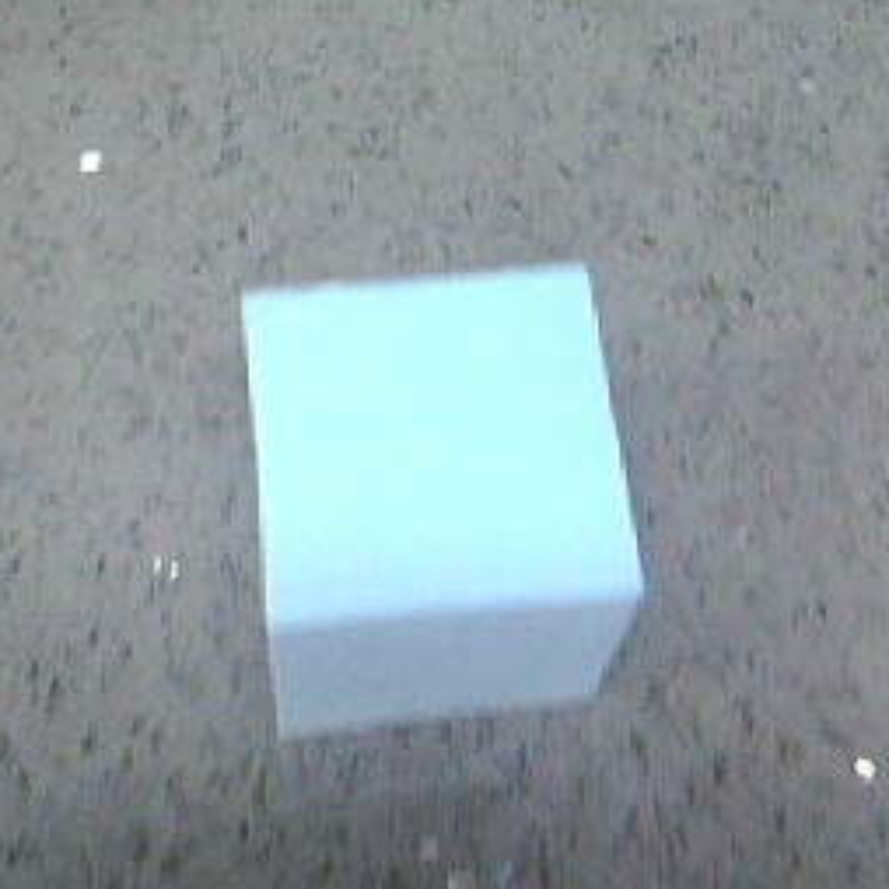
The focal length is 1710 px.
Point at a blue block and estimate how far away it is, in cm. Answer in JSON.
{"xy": [449, 565], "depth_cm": 27.0}
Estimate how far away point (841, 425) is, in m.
0.357
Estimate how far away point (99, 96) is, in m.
0.377
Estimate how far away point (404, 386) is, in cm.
28.4
